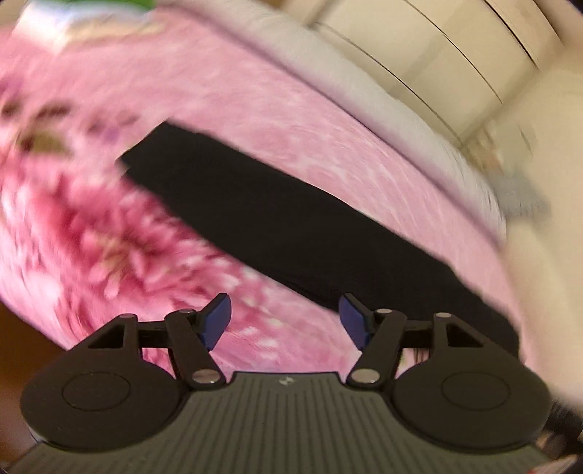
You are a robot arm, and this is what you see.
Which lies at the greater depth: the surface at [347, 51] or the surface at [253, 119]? the surface at [347, 51]
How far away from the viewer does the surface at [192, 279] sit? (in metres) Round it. approx. 0.22 m
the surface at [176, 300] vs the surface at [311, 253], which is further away the surface at [311, 253]
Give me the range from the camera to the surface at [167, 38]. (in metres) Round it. approx. 0.55 m
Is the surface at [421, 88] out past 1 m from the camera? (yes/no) yes
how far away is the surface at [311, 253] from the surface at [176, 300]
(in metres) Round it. approx. 0.18 m
